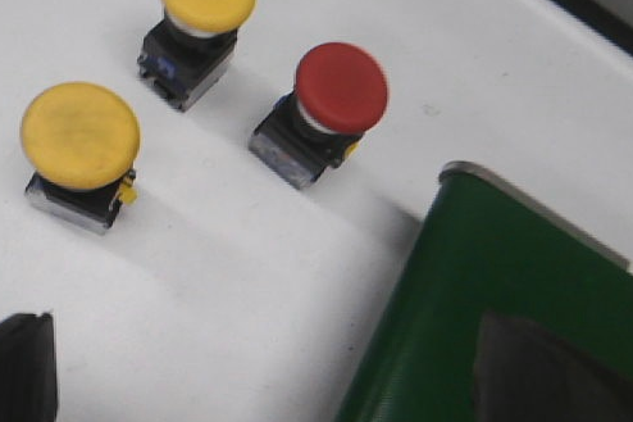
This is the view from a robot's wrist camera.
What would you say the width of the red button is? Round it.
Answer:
About 0.04 m
